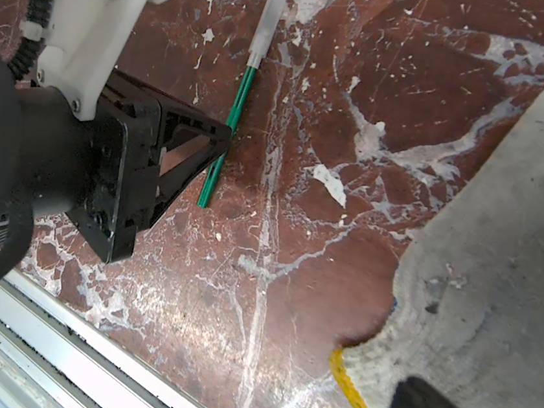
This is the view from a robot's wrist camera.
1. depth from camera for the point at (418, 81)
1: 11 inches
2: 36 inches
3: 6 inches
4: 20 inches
1
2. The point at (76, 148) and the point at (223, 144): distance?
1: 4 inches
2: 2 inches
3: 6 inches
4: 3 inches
1
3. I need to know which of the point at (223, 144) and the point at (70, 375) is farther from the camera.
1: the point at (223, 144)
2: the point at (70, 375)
2
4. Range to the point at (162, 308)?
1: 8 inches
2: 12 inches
2
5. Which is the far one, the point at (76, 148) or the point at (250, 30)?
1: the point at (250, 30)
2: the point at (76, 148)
1
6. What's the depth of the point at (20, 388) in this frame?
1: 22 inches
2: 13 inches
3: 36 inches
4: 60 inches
2
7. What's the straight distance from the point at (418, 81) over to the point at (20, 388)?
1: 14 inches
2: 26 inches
1
